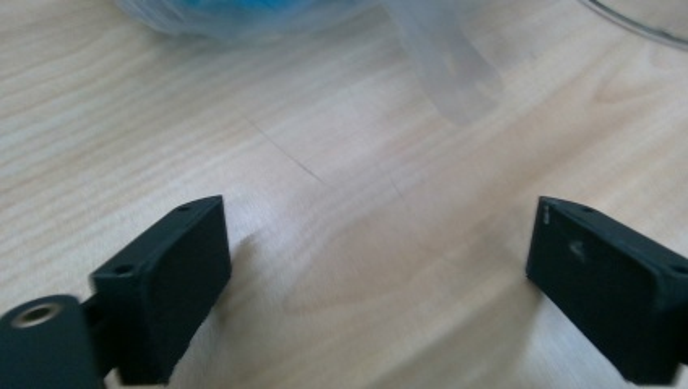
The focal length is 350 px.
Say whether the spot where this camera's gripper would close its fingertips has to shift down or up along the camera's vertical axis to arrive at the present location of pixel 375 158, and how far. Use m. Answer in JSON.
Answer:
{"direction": "up", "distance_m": 0.020}

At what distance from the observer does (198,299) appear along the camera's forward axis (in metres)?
0.075

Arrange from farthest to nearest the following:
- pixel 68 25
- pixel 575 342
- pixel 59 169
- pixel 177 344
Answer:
1. pixel 68 25
2. pixel 59 169
3. pixel 575 342
4. pixel 177 344

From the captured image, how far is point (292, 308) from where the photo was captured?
3.81 inches

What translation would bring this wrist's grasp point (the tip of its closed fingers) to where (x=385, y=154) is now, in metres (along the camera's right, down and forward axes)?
(0.004, -0.021, 0.004)

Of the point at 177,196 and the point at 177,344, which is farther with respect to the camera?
the point at 177,196

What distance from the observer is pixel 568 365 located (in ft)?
0.299

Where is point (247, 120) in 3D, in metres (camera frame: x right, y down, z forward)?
(-0.034, -0.026, 0.123)

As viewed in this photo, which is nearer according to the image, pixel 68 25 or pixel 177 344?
pixel 177 344

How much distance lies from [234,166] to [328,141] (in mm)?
32

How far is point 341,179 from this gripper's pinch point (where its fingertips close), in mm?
16

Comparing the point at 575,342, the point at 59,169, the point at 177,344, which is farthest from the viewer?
the point at 59,169

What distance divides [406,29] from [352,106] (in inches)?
1.73

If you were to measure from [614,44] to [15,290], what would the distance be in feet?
0.725

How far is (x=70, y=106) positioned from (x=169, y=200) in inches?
2.23

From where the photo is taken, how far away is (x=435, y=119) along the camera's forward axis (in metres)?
0.123

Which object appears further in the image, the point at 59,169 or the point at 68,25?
the point at 68,25

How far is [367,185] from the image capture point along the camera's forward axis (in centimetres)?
11.2

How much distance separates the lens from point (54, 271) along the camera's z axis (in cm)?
10.1

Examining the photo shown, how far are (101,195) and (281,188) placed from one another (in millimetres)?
57

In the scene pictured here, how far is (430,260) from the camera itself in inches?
4.04

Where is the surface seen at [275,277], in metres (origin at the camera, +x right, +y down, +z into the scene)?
(-0.020, 0.024, 0.100)

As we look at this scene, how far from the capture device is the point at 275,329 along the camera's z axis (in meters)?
0.095

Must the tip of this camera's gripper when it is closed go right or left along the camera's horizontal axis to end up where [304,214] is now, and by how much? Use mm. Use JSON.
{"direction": "left", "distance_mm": 22}

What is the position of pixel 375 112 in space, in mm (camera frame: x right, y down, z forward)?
(11, -29, 124)

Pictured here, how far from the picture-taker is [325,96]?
127 mm

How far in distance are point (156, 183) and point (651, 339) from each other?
127 millimetres
